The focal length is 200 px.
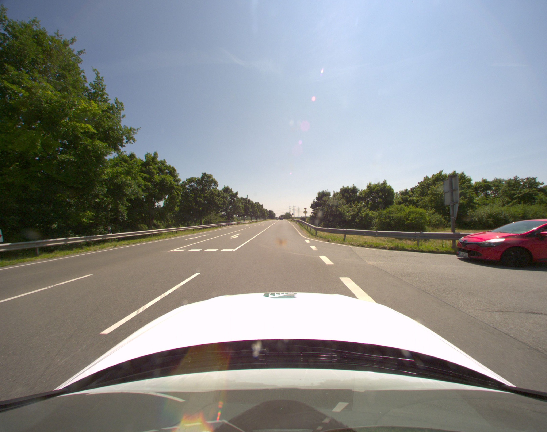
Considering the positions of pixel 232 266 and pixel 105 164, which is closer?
pixel 232 266

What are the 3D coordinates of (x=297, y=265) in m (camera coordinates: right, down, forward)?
(0.63, 1.58, 6.52)

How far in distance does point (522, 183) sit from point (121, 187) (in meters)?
62.7

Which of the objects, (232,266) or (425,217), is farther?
(425,217)

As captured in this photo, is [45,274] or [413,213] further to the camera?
[413,213]

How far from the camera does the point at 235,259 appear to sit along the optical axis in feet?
24.8

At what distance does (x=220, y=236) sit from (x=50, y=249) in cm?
978

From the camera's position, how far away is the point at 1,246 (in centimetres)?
802

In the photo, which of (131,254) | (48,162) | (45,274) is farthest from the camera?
(48,162)

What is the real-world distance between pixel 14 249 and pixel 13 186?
4192 millimetres

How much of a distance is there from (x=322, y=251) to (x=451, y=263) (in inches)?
176

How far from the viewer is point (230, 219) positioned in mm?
55899

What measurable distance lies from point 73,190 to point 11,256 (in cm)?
455

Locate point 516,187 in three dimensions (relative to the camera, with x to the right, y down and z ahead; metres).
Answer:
(44.59, -4.97, 38.15)

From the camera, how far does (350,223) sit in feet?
114

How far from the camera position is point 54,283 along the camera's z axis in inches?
197

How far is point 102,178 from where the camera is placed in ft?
39.4

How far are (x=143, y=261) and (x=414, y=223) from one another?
29058 millimetres

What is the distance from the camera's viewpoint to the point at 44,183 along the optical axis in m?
11.3

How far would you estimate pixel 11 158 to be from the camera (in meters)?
10.9

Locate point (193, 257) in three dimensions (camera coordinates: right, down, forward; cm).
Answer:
(-329, 166, 800)

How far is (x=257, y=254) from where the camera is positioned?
868cm

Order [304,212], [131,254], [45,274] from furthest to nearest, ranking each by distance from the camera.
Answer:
1. [304,212]
2. [131,254]
3. [45,274]
